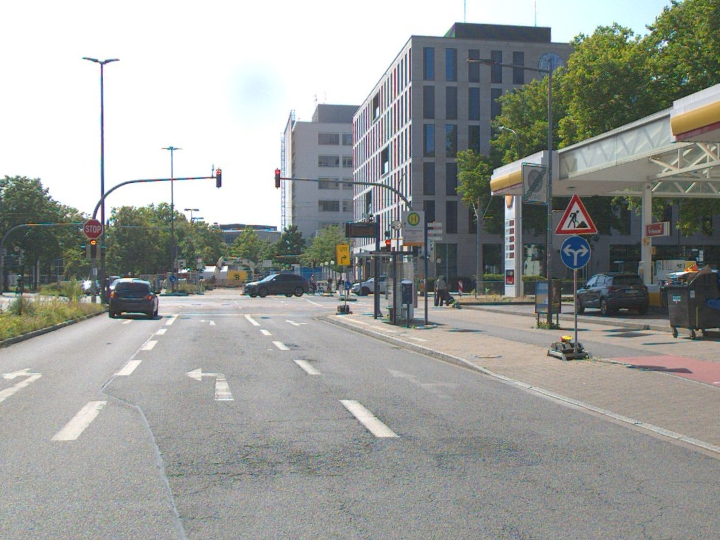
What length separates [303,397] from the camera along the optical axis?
41.3ft

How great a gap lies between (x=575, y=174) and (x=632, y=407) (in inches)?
932

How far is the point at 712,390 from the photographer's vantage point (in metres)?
12.6

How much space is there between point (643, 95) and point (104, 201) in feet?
97.3

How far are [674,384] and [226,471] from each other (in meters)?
8.09

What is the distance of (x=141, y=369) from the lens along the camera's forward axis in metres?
16.6

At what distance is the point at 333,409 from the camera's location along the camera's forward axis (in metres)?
11.4

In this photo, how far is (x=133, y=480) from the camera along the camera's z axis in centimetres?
723

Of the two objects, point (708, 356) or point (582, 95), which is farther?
point (582, 95)

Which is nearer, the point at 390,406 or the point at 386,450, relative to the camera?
the point at 386,450

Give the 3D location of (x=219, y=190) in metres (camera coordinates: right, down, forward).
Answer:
(-6.82, -3.71, 46.12)

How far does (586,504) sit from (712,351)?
12411mm

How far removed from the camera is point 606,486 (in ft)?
23.3

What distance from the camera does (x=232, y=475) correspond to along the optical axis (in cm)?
752

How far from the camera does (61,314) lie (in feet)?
101

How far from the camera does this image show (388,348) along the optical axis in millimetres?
22710

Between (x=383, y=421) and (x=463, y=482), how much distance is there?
3.15 metres

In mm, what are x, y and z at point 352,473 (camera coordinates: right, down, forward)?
(-55, 1581, 7548)

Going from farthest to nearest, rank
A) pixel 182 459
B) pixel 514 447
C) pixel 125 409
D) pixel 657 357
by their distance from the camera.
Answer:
pixel 657 357
pixel 125 409
pixel 514 447
pixel 182 459

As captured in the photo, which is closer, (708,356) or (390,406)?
(390,406)

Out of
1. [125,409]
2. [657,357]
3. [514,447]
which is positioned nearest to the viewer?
[514,447]

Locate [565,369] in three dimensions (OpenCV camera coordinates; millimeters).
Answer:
(3567, 1642, 15896)

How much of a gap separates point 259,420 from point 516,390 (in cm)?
465
